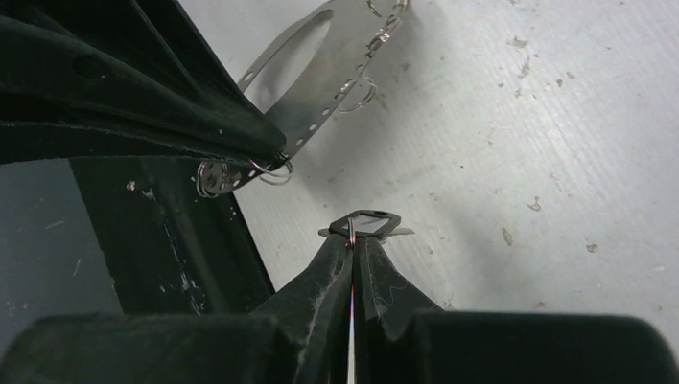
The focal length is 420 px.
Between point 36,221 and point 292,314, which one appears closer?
point 292,314

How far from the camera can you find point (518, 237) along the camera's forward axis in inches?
9.25

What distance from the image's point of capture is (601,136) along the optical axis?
0.220 m

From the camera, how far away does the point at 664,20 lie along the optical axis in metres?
0.210

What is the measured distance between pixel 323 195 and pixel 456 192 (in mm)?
88

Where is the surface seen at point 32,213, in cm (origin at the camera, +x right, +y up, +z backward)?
(-28.1, -1.9, -39.2)

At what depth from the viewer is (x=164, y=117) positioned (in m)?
0.147

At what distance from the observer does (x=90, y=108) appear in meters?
0.138

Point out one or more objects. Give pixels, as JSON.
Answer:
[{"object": "perforated keyring", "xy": [345, 45]}]

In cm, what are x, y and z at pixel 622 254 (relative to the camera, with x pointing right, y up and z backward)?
(15.3, -3.4, -21.5)

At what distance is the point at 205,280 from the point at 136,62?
199 millimetres

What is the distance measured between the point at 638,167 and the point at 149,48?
0.240 m

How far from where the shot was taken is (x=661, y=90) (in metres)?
0.210

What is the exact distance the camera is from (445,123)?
252 mm

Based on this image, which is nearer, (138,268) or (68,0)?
(68,0)

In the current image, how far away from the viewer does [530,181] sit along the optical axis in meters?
0.233

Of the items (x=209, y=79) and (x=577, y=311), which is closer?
(x=209, y=79)

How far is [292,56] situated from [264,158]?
0.140 meters
